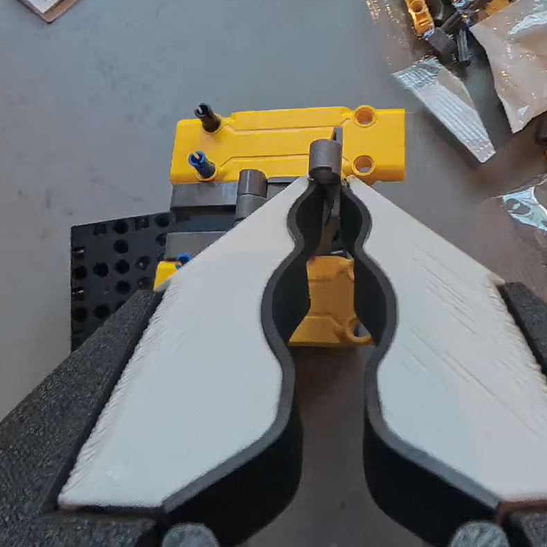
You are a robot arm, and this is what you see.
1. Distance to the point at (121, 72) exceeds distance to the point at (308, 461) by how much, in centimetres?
The point at (121, 72) sits 5.7 centimeters further back.
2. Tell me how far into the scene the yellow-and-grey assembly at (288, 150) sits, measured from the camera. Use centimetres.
It's 16.5 centimeters away.
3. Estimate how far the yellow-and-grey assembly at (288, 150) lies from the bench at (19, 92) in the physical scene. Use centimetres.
That's roughly 17.3 centimeters.
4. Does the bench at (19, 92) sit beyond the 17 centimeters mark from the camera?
Yep.
